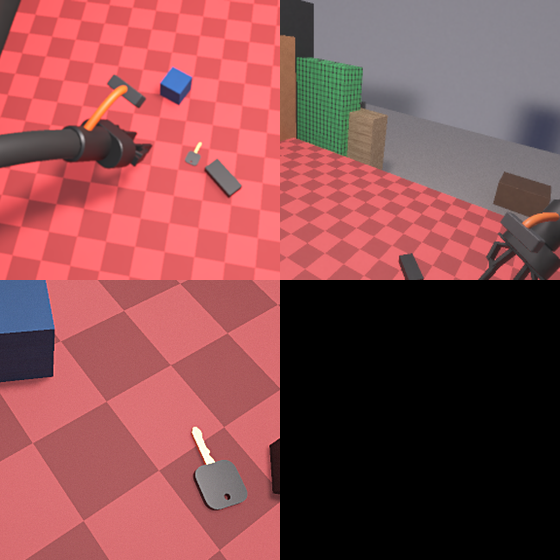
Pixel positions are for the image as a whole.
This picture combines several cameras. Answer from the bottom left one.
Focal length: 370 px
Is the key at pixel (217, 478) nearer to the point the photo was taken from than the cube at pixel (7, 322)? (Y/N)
N.
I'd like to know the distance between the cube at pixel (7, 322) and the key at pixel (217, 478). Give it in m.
0.154 meters.
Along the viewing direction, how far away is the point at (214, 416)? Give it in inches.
10.2 inches.
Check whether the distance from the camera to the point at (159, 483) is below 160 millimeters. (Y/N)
N.
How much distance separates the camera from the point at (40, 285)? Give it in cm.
21.3 centimeters.
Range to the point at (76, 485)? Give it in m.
0.217 meters.
